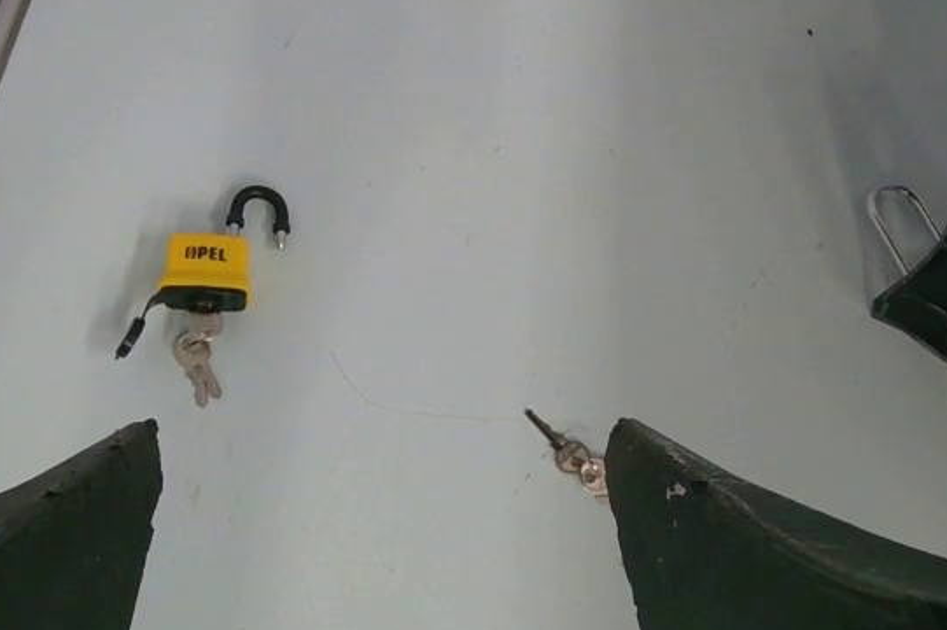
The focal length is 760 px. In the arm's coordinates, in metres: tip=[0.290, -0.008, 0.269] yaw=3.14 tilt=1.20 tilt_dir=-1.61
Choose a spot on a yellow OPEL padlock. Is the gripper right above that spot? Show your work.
Yellow OPEL padlock: pixel (207, 282)
Going straight down, the gripper lands at: (346, 543)
Gap right in the picture ≈ -0.077 m
Gap up in the picture ≈ 0.131 m
Picture right, in the arm's axes = (cos(yaw), sin(yaw)) = (cos(3.14), sin(3.14)) = (-1.000, 0.002)
Picture up, in the arm's axes = (-sin(yaw), cos(yaw)) = (-0.002, -1.000)
Move = gap right * picture right + gap up * picture up = -0.077 * (-1.000, 0.002) + 0.131 * (-0.002, -1.000) = (0.077, -0.131) m
Goal = tip + move = (0.290, -0.008) + (0.077, -0.131) = (0.367, -0.139) m
Distance to move = sqrt(0.077^2 + (-0.131)^2) = 0.152 m
Lined up (within 0.02 m)? 0.152 >= 0.02, so no
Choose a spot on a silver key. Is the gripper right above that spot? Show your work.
Silver key: pixel (191, 349)
Going straight down, the gripper lands at: (346, 543)
Gap right in the picture ≈ -0.087 m
Gap up in the picture ≈ 0.103 m
Picture right, in the arm's axes = (cos(yaw), sin(yaw)) = (cos(3.14), sin(3.14)) = (-1.000, 0.002)
Picture up, in the arm's axes = (-sin(yaw), cos(yaw)) = (-0.002, -1.000)
Move = gap right * picture right + gap up * picture up = -0.087 * (-1.000, 0.002) + 0.103 * (-0.002, -1.000) = (0.087, -0.103) m
Goal = tip + move = (0.290, -0.008) + (0.087, -0.103) = (0.377, -0.111) m
Distance to move = sqrt(0.087^2 + (-0.103)^2) = 0.135 m
Lined up (within 0.02 m)? 0.135 >= 0.02, so no
